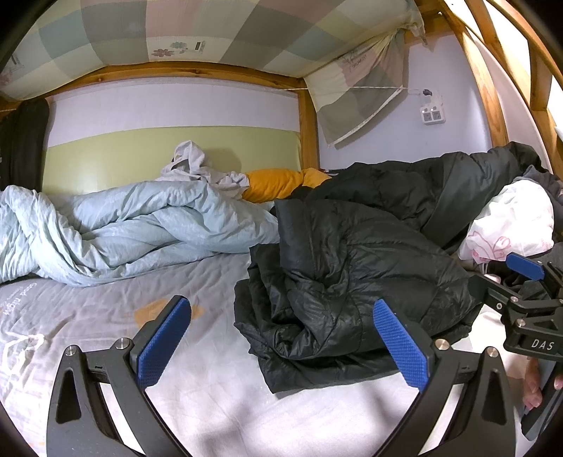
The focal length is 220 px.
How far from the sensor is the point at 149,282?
440mm

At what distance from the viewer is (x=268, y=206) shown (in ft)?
2.821

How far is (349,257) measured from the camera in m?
0.207

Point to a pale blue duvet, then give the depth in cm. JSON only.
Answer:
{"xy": [116, 229], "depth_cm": 48.5}

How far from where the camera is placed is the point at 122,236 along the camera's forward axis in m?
0.489

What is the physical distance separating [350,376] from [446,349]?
13.6 cm

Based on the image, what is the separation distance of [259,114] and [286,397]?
1.196m

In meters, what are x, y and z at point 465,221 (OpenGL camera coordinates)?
(0.359, 0.026, -0.302)

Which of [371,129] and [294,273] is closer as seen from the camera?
[294,273]

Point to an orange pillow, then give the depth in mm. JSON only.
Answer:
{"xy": [278, 183], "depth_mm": 925}

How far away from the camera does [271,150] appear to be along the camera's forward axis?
110.8 centimetres

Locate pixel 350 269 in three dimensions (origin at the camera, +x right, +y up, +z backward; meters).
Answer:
(0.068, -0.034, -0.199)

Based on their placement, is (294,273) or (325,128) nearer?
(294,273)

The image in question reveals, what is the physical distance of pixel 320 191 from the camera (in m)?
0.444

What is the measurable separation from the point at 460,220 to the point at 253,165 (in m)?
0.963

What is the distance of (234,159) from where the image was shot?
1.014 m

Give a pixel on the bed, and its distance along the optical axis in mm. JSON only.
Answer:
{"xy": [197, 397], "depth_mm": 159}

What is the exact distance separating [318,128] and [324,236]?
1147 millimetres

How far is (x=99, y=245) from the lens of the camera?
1.424ft

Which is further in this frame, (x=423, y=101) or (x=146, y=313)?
(x=423, y=101)
